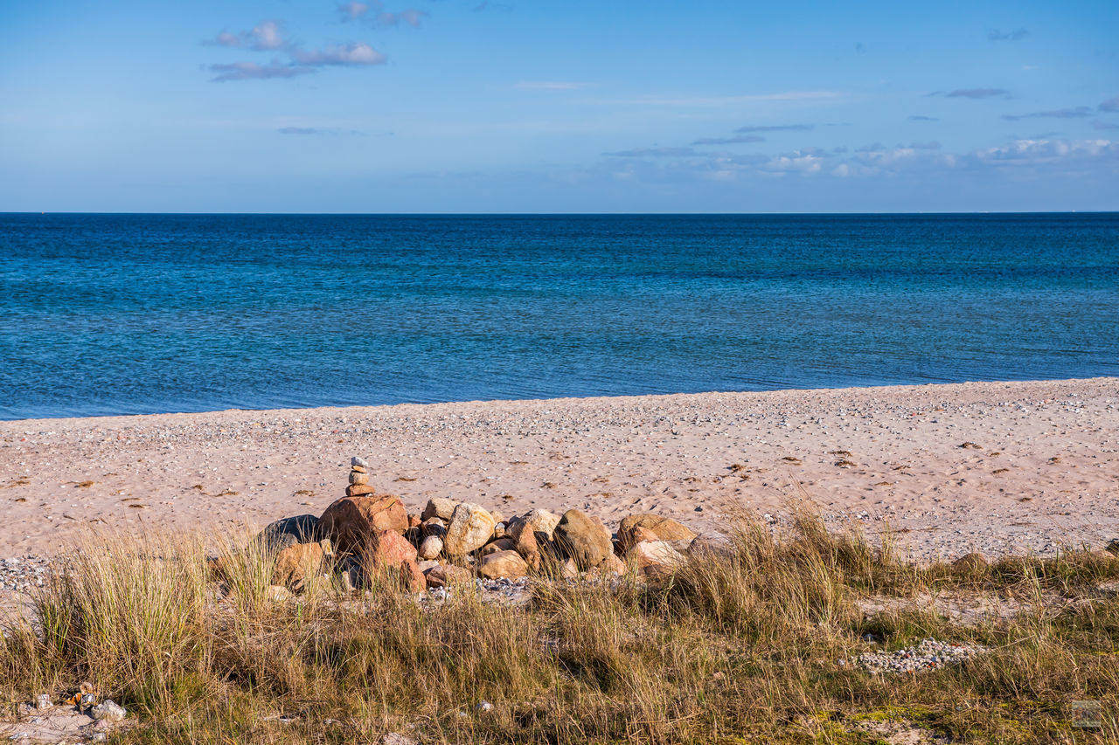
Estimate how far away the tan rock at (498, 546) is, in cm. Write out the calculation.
Endpoints: (481, 549), (513, 543)
Real size ≈ 25.9 cm
Size in pixels = √((513 − 481)² + (549 − 543)²) = 33 px
Focal length ≈ 850 px
Depth = focal length × real size / size in pixels = 850 × 25.9 / 33 = 667.1 cm
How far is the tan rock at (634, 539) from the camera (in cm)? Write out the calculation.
Endpoints: (617, 550), (656, 534)
Real size ≈ 34.9 cm
Size in pixels = √((656 − 617)² + (550 − 534)²) = 42 px
Depth = focal length × real size / size in pixels = 850 × 34.9 / 42 = 706.3 cm
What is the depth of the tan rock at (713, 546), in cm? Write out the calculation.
Endpoints: (687, 548), (733, 547)
Real size ≈ 33.2 cm
Size in pixels = √((733 − 687)² + (548 − 547)²) = 46 px
Depth = focal length × real size / size in pixels = 850 × 33.2 / 46 = 613.5 cm
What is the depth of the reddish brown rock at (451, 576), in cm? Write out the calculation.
Endpoints: (425, 577), (473, 574)
Real size ≈ 34.8 cm
Size in pixels = √((473 − 425)² + (577 − 574)²) = 48 px
Depth = focal length × real size / size in pixels = 850 × 34.8 / 48 = 616.2 cm
